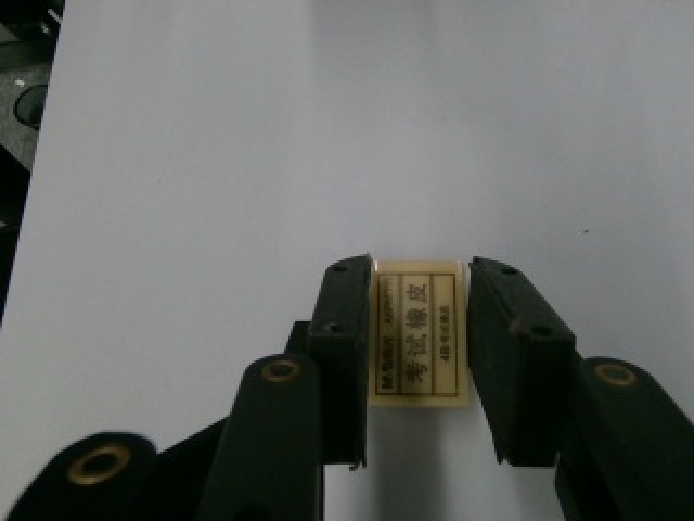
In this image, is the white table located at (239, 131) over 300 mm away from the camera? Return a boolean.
False

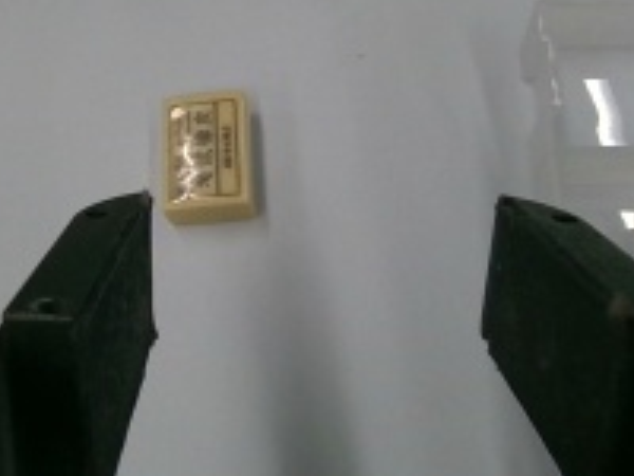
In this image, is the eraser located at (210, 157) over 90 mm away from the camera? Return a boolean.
True

